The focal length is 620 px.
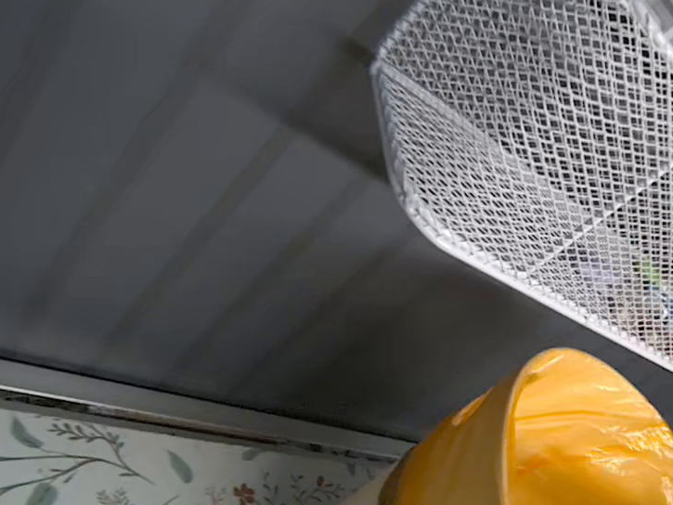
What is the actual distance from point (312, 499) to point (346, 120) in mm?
347

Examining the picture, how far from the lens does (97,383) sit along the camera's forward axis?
0.540m

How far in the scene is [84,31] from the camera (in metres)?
0.327

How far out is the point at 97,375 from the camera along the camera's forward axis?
0.555m

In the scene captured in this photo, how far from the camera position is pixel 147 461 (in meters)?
0.505

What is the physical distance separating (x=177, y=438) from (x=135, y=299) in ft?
0.394

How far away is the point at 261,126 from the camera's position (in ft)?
1.213

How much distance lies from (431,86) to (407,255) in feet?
0.584

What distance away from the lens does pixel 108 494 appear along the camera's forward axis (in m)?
0.478

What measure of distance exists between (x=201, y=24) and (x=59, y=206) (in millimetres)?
149

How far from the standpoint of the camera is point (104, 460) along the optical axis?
0.490 m

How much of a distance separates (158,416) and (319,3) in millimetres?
354

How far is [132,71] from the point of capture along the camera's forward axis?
13.53 inches

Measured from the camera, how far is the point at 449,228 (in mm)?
241

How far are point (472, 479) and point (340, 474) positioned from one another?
0.335 meters

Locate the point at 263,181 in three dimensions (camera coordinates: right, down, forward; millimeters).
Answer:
(-39, -38, 400)

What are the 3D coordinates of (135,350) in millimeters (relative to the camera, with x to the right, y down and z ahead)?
(-153, 76, 534)

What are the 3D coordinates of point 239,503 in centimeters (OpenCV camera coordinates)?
(-7.7, 19.7, 52.9)
